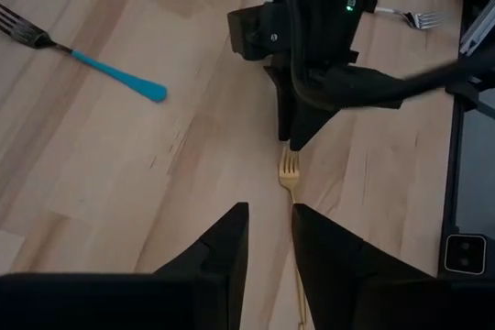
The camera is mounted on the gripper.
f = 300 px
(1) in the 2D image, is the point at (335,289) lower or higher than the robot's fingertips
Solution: In the 2D image, the point at (335,289) appears lower than the robot's fingertips.
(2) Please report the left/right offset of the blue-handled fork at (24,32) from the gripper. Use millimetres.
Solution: About 223mm left, I think.
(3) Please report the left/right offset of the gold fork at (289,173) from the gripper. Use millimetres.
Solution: About 35mm right, I think.
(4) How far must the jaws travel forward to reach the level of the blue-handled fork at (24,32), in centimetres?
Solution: Approximately 20.8cm.
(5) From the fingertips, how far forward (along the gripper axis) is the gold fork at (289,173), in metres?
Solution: The gold fork at (289,173) is 0.209m ahead.
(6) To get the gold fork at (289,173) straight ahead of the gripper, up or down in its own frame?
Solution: It's down.
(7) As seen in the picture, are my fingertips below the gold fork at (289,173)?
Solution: Yes.
